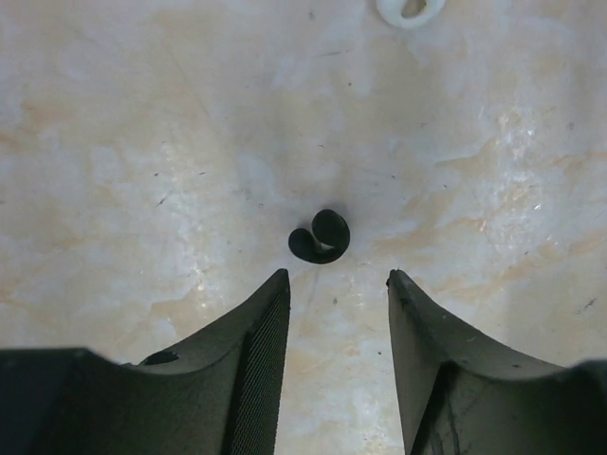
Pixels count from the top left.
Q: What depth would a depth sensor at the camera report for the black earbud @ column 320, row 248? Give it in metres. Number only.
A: 0.180
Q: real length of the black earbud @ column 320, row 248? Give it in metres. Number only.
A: 0.026
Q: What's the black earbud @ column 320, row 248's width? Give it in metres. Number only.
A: 0.018
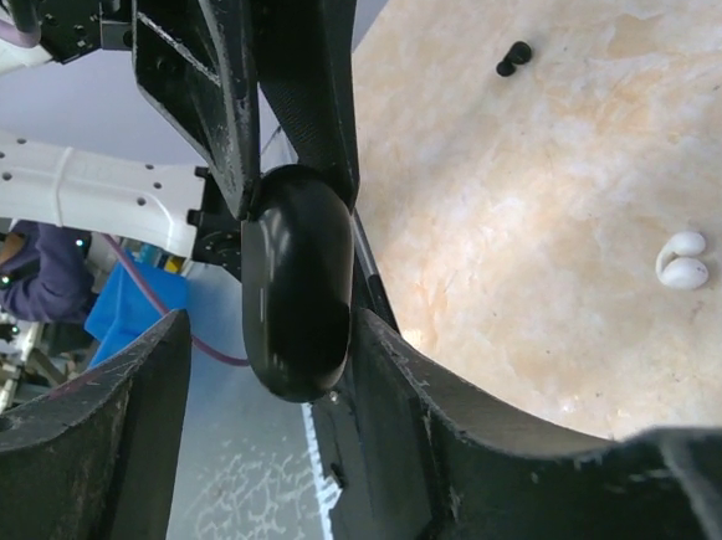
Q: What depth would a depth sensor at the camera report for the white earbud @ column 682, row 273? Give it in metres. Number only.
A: 0.242
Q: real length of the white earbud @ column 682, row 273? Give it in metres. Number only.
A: 0.027
